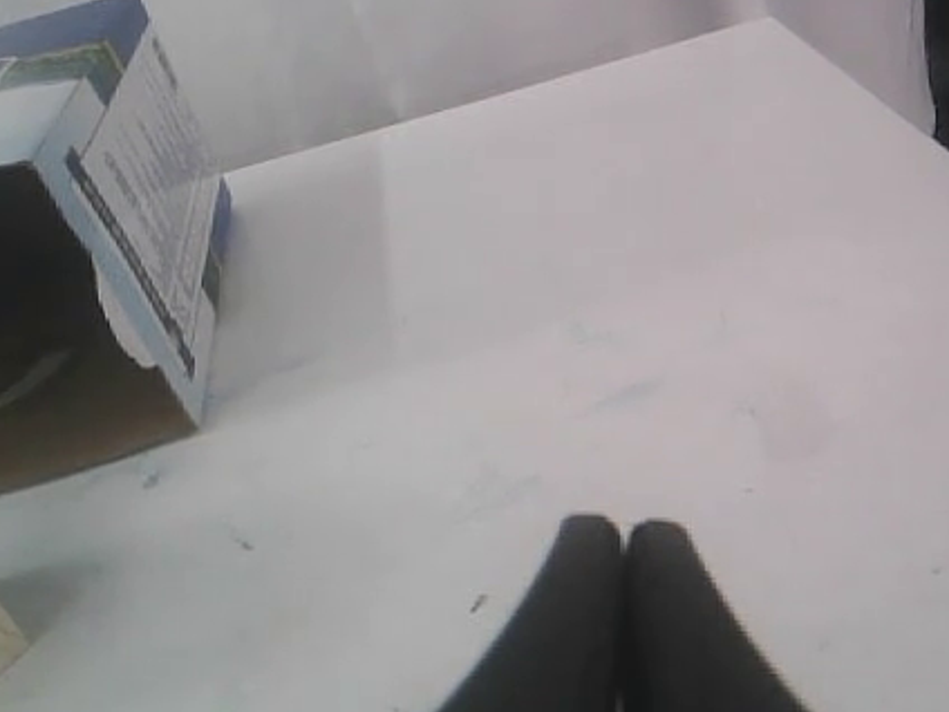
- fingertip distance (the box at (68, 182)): 376 millimeters
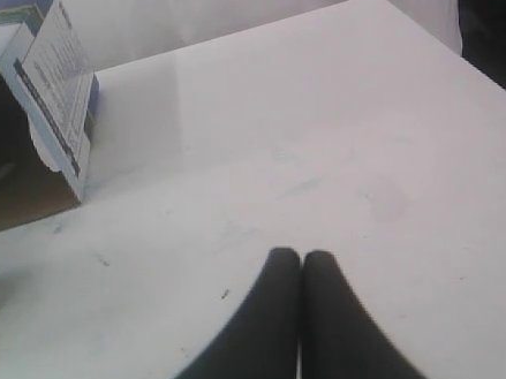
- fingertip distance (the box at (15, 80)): 374 millimeters
